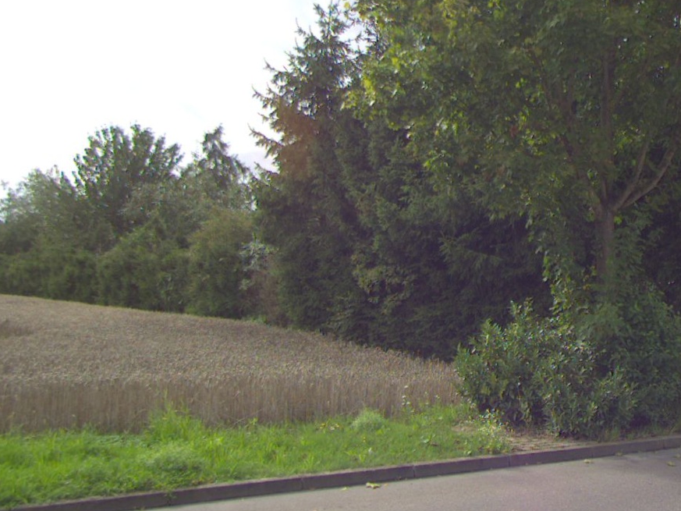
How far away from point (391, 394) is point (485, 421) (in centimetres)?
224

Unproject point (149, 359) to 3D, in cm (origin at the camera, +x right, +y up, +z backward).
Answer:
(-230, -122, -966)

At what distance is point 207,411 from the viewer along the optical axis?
25.5ft

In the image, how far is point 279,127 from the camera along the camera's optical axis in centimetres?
2119

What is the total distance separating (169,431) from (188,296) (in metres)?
19.9

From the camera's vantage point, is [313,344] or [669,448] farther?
[313,344]

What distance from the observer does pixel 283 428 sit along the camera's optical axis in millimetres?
7668

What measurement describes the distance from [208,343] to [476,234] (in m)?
5.59

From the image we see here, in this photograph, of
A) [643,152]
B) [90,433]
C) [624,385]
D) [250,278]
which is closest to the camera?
[90,433]

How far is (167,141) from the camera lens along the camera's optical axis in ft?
155

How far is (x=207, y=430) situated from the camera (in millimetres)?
7125

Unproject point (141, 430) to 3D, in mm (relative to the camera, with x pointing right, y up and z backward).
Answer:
(-1829, -1567, -7346)

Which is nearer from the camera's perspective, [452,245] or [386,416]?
[386,416]

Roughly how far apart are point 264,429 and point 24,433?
79.9 inches

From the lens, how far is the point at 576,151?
8.39m

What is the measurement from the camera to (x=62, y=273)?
38.8 m

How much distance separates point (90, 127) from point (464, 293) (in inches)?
1446

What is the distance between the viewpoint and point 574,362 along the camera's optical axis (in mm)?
8132

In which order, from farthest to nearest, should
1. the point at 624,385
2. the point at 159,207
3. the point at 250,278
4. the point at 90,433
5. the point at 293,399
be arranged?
the point at 159,207 > the point at 250,278 > the point at 293,399 > the point at 624,385 > the point at 90,433

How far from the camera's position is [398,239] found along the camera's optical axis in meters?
16.0

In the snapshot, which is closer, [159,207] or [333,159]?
[333,159]

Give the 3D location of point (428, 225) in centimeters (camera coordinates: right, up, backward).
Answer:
(176, 57, -1514)

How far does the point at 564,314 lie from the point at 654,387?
5.23 feet
